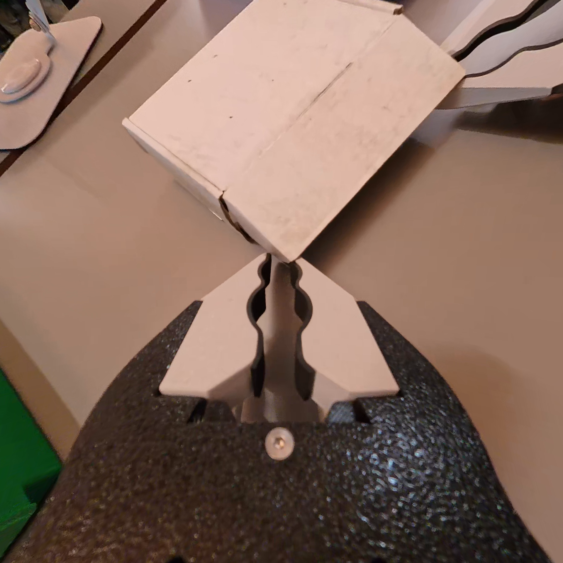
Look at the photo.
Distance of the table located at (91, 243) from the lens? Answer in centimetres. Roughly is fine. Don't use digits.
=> Twenty-one centimetres.
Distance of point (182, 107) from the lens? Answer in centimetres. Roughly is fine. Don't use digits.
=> Fifteen centimetres.
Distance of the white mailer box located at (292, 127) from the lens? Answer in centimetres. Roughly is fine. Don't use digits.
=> Thirteen centimetres.
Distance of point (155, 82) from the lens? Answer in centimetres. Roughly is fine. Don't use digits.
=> Twenty-six centimetres.
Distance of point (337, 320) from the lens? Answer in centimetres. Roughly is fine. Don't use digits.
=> Nine centimetres.
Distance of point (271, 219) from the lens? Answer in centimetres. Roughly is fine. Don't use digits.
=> Twelve centimetres.
